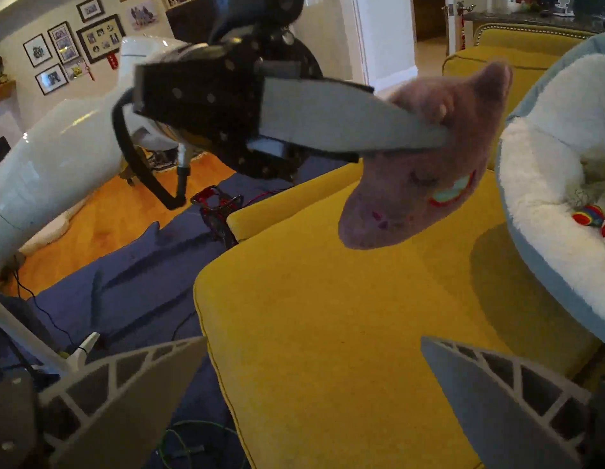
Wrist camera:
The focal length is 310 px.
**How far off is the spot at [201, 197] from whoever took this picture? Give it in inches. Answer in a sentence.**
The spot at [201, 197] sits about 69.1 inches away.

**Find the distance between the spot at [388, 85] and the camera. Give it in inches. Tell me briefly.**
Roughly 137.2 inches from the viewpoint.

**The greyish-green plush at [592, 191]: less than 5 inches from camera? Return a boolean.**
False

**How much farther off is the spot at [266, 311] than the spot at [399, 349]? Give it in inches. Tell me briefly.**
4.6 inches.

